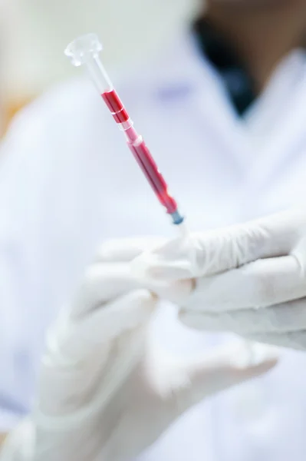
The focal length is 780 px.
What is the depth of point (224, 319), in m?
0.426
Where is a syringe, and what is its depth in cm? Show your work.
Location: (121, 117)
Endpoints: (78, 38), (179, 223)
Span in pixels = √((179 − 78)² + (223 − 38)²) = 211 px
True span ≈ 10.5 cm
Distance = focal length × true span ÷ span in pixels = 780 × 10.5 ÷ 211 = 38.8 cm
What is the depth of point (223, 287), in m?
0.413
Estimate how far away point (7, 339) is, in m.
0.582
